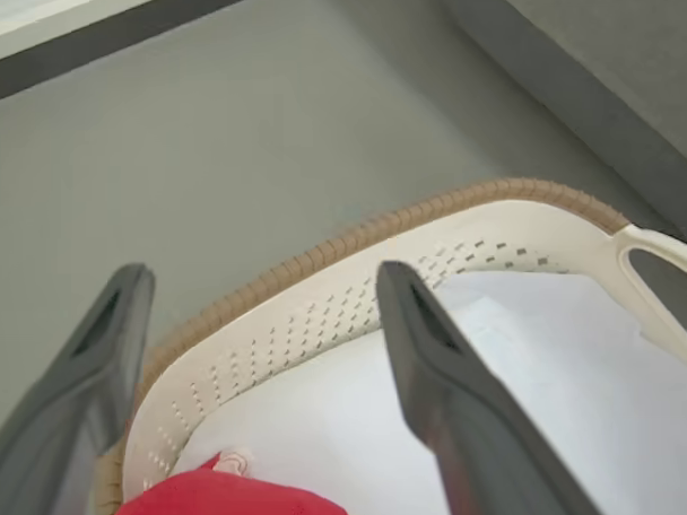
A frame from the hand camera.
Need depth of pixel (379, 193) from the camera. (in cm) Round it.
Roughly 48 centimetres.
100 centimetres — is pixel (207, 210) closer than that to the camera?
Yep.
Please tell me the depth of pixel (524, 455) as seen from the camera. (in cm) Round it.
Roughly 7 centimetres.
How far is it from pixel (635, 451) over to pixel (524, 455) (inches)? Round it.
Roughly 12 inches.
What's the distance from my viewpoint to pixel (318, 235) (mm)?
Roughly 451 millimetres.
